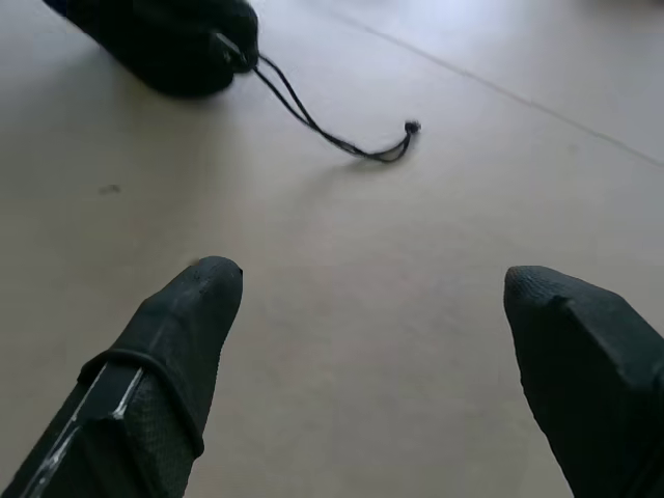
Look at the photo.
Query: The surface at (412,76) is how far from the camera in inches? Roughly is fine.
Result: ~10 inches
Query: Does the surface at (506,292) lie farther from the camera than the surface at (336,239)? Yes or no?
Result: no
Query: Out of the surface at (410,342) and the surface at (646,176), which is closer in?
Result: the surface at (410,342)
